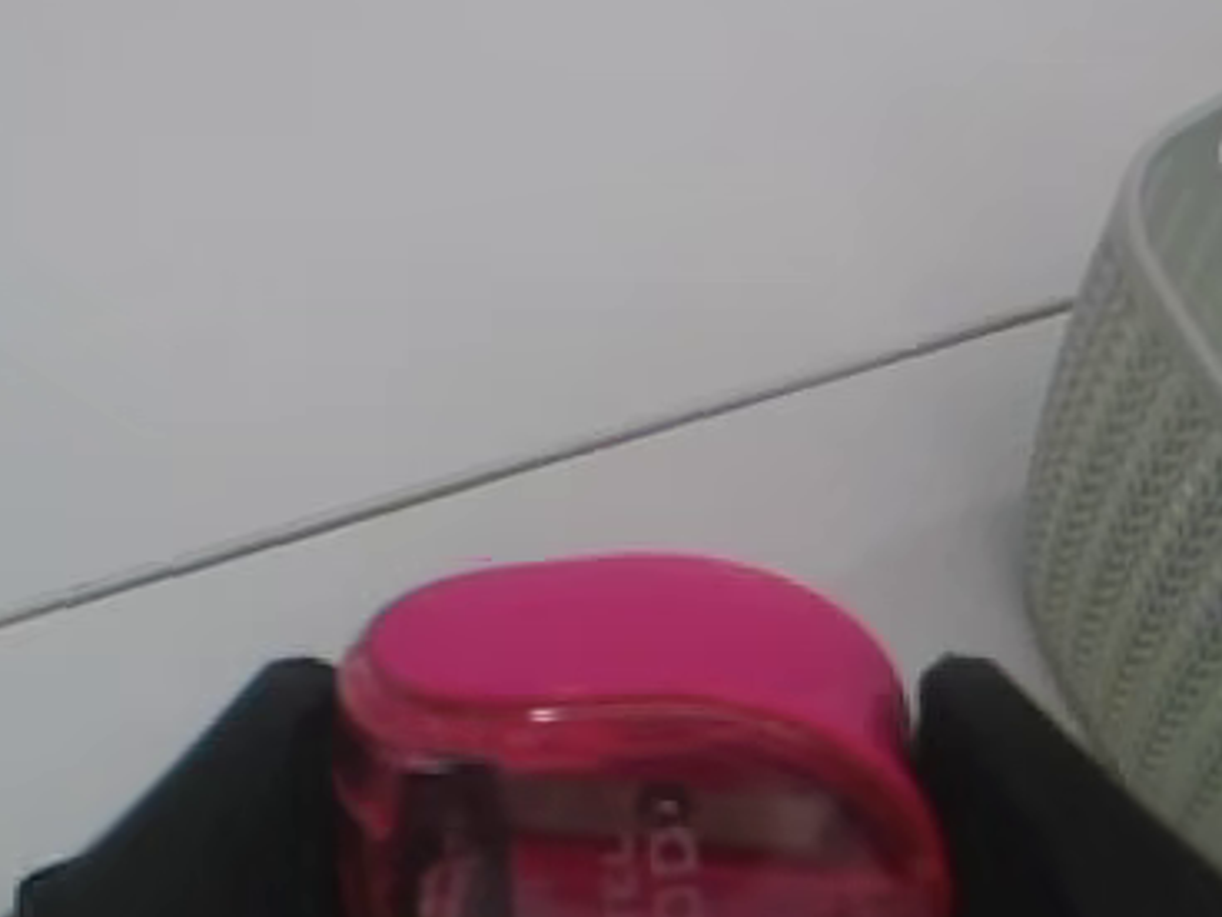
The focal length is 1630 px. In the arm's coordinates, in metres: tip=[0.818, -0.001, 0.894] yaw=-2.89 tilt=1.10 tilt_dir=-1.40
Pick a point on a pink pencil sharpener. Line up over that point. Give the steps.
Pink pencil sharpener: at (632, 818)
Going straight down, the gripper lands at: (630, 778)
Error right in the image ≈ -0.002 m
Error up in the image ≈ -0.010 m
Image right, in the arm's axes = (cos(yaw), sin(yaw)) = (cos(-2.89), sin(-2.89)) = (-0.969, -0.249)
Image up, in the arm's axes = (-sin(yaw), cos(yaw)) = (0.249, -0.969)
Move = error right × image right + error up × image up = -0.002 × (-0.969, -0.249) + (-0.010) × (0.249, -0.969) = (-0.001, 0.010) m
Goal = tip + move = (0.818, -0.001) + (-0.001, 0.010) = (0.817, 0.009) m
Length of the move = √((-0.001)² + 0.010²) = 0.010 m
Lined up before the move (within 0.02 m)? 0.010 < 0.02, so yes
